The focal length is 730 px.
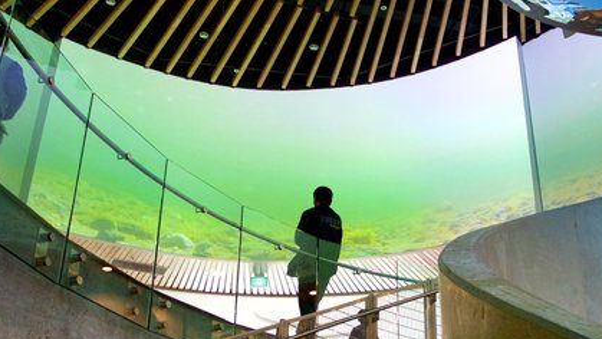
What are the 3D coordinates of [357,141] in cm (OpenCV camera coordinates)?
(94, -43, 1191)

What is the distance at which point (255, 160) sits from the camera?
1189 centimetres

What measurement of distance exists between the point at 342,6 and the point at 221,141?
3.23m

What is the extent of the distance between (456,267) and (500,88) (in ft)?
29.7

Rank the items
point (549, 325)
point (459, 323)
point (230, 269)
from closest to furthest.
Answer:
1. point (549, 325)
2. point (459, 323)
3. point (230, 269)

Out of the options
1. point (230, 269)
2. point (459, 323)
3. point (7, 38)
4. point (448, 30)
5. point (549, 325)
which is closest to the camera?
point (549, 325)

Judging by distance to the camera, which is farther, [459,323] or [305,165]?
[305,165]

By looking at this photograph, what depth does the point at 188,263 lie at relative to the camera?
6013 millimetres

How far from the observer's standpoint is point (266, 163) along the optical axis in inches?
471

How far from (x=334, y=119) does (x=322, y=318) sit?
599 centimetres

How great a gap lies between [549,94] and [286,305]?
5.48 meters

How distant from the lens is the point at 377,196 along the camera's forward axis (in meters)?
12.4

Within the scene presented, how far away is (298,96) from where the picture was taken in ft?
38.1

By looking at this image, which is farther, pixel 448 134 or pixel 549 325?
pixel 448 134

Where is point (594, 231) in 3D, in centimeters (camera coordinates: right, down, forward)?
(237, 50, 567)

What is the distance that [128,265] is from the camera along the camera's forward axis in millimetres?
5396

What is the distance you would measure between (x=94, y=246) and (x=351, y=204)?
768cm

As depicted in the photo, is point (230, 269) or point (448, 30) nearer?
point (230, 269)

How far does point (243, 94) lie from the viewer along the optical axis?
1149 centimetres

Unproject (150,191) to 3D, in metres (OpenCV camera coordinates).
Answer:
(-1.15, 0.19, 5.76)

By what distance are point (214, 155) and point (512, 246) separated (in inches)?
288

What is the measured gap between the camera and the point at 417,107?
11.7m

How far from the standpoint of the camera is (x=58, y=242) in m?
4.77
